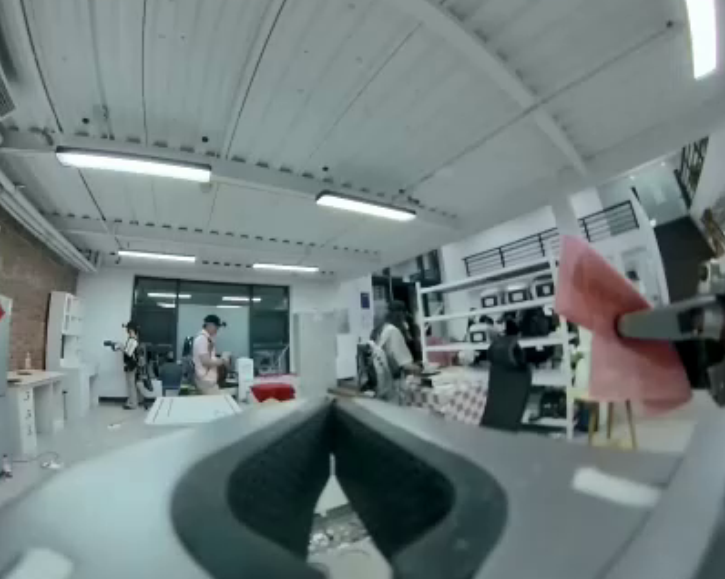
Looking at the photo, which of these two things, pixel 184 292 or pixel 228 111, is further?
pixel 184 292

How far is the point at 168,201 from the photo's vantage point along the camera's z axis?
2722mm

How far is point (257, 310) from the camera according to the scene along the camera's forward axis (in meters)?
5.438

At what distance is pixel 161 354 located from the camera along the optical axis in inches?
172.93

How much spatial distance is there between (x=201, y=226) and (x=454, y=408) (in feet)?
12.675

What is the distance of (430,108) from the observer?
1898mm

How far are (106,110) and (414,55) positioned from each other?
227.1cm

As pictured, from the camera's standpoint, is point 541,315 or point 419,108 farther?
point 541,315

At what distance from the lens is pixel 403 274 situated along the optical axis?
706.9 centimetres

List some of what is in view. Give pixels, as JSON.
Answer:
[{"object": "cloth", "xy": [611, 328]}]

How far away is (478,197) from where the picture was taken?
137.65 inches

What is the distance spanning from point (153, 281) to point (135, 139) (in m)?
3.642

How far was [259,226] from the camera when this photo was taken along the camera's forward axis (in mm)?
3777

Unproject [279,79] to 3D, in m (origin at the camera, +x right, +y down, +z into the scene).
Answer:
(-0.524, -1.406, 1.473)

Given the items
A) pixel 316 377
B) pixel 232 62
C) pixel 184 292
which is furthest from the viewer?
pixel 316 377

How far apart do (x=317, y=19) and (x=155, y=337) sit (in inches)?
216.95

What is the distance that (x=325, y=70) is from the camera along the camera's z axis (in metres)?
1.460

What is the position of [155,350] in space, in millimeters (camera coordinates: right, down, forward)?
(-3878, 1250, 4347)
